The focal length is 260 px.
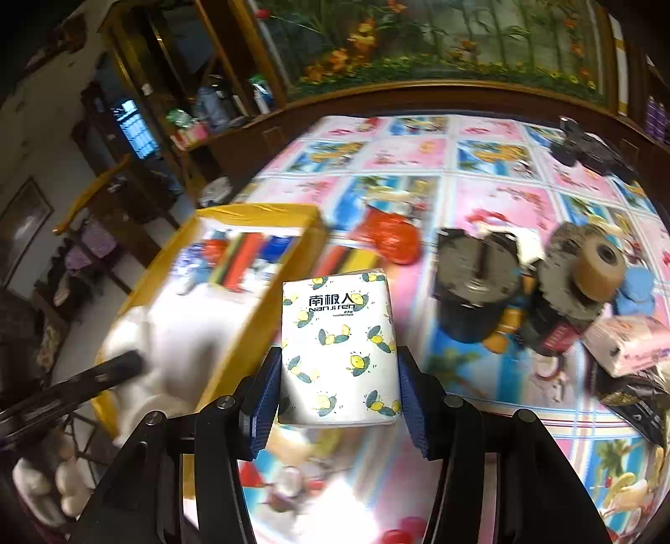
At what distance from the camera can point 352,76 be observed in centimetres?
95.6

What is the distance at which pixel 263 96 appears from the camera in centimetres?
116.8

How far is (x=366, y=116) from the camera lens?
54.5cm

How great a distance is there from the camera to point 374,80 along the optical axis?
938mm

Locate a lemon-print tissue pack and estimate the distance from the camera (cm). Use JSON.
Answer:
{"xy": [339, 347], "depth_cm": 10.8}

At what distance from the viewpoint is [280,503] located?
13.3 cm

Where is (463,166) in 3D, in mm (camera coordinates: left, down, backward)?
(-175, -171, -306)

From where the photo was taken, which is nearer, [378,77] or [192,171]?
[378,77]

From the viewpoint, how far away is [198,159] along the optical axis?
165.7 centimetres

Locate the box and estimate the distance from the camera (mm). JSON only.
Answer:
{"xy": [260, 213], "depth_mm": 306}

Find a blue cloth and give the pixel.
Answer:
(636, 288)

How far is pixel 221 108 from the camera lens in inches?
47.59

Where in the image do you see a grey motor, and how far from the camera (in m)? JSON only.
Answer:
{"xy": [473, 288], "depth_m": 0.137}

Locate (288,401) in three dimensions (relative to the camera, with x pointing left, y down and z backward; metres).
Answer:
(0.021, 0.047, -0.100)

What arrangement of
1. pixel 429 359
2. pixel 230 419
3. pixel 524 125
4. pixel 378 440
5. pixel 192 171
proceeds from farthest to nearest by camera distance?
pixel 192 171 > pixel 524 125 > pixel 429 359 > pixel 378 440 > pixel 230 419

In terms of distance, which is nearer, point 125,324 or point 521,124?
point 125,324

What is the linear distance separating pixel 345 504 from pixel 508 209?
314 mm

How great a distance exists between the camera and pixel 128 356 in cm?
13.6

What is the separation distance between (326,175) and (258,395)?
37.3 centimetres

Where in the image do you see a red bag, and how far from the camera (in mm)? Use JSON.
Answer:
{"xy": [389, 238], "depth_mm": 216}

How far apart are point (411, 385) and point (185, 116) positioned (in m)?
2.214

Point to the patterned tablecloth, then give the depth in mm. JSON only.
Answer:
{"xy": [481, 201], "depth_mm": 255}

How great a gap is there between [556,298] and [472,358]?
7.4 cm
